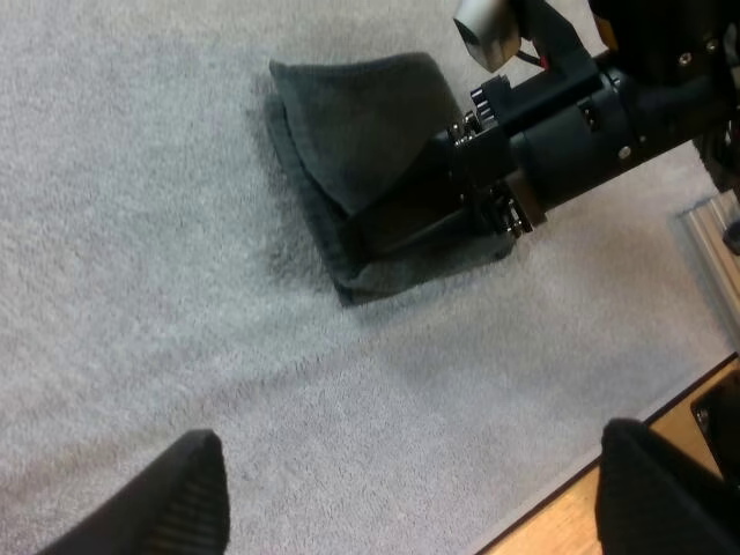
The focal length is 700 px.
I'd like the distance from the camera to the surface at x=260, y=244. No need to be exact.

Roughly 407 millimetres

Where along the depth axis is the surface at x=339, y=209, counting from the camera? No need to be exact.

Roughly 432 millimetres

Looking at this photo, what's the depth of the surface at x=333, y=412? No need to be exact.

Roughly 398 millimetres

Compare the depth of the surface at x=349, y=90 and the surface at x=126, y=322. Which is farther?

The surface at x=349, y=90

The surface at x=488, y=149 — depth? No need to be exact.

Roughly 284 millimetres

